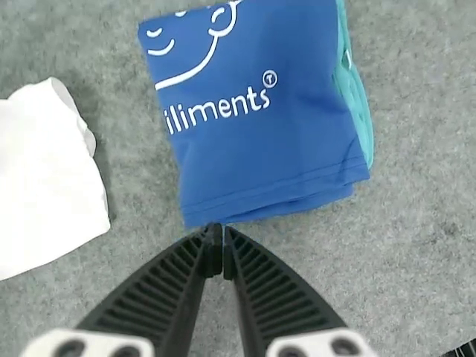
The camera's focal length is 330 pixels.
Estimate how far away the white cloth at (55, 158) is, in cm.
26.7
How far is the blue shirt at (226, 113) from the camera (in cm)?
24.9
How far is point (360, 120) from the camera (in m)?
0.27
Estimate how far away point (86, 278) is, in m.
0.28
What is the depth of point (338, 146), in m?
0.26
